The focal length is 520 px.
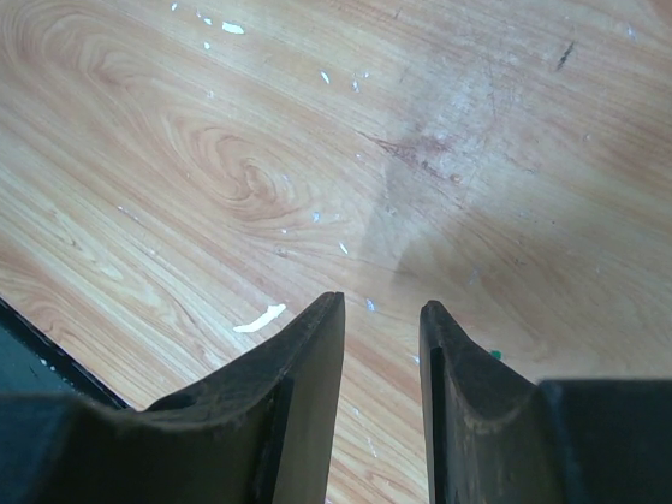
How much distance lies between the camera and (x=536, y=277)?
0.138 meters

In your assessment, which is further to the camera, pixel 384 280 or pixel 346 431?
pixel 346 431

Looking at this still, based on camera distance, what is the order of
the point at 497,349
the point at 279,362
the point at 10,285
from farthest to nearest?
1. the point at 10,285
2. the point at 497,349
3. the point at 279,362

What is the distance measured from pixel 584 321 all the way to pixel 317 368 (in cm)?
7.5

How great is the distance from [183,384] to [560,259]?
0.627 feet

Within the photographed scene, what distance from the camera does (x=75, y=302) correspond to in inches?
11.33

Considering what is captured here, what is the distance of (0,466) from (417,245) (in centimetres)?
13.2

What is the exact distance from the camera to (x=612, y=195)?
11.9 centimetres

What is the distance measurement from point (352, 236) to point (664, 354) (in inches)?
3.80

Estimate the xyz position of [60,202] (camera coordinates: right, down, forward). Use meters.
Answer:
(-0.130, -0.024, 0.262)

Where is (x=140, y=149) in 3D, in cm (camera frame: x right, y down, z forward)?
(-7.7, -4.1, 21.6)

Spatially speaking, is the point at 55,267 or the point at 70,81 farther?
the point at 55,267

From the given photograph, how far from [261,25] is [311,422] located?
120mm

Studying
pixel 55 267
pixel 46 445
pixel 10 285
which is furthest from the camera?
pixel 10 285

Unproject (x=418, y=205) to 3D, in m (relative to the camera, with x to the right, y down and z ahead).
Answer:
(0.025, -0.014, 0.152)

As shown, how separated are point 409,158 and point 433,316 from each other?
50 mm

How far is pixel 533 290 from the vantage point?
0.140m

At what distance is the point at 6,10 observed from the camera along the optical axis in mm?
234

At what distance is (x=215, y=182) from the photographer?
19.7 cm

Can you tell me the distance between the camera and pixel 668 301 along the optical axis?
0.392ft

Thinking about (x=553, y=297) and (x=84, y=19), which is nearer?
(x=553, y=297)

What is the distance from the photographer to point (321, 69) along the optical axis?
155 millimetres

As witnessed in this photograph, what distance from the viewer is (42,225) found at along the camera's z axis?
280mm
